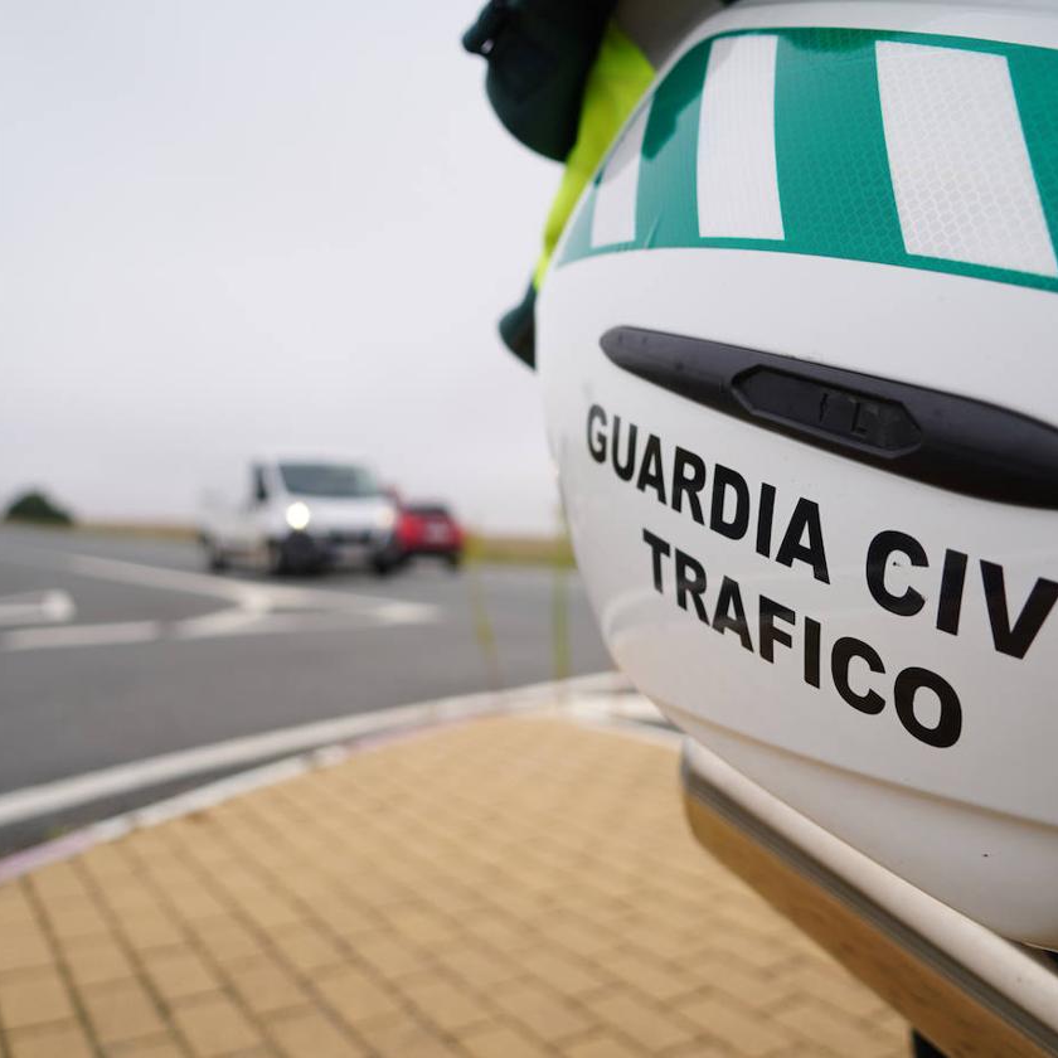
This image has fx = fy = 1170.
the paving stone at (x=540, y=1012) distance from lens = 58.2 inches
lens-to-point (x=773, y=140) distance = 32.1 inches
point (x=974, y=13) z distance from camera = 29.4 inches
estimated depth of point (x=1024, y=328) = 26.9 inches
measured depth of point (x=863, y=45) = 31.0 inches
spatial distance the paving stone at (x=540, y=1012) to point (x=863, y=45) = 46.6 inches
